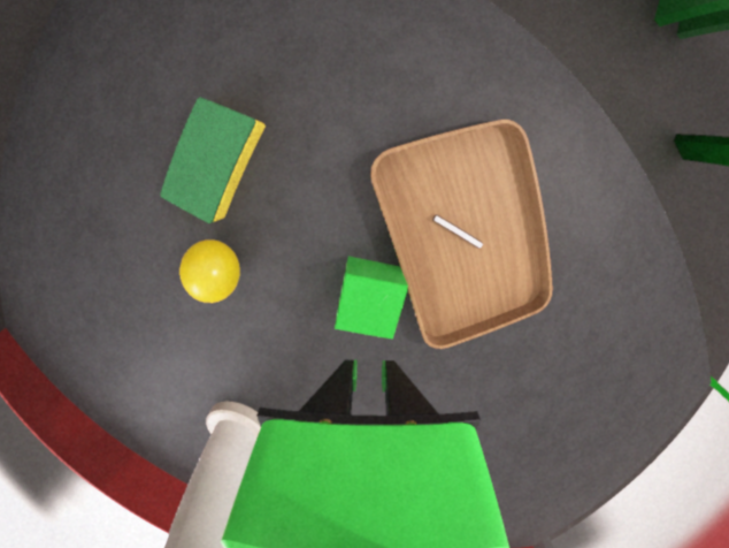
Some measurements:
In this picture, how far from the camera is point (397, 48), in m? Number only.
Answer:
0.204
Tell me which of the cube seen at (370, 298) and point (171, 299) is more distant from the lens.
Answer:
point (171, 299)
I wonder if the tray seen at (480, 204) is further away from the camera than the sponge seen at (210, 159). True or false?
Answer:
true
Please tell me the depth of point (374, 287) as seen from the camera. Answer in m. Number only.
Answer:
0.225
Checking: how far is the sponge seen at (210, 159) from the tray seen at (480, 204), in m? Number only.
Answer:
0.239
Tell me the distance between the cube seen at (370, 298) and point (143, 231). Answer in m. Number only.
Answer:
0.257
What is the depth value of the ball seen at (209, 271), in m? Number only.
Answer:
0.216
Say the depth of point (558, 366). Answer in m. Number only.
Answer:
0.321
